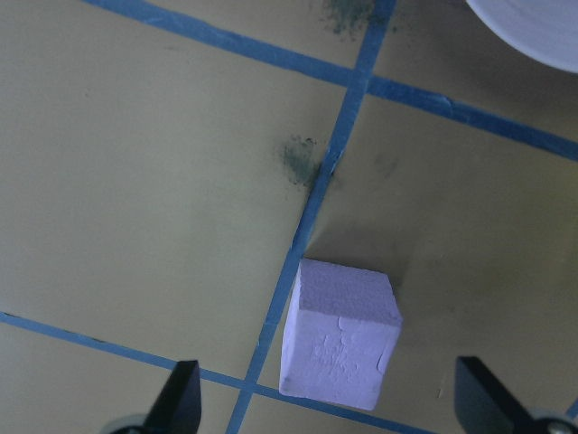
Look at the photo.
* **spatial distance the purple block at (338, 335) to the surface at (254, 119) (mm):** 130
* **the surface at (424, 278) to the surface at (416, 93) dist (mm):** 120
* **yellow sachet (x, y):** not in view
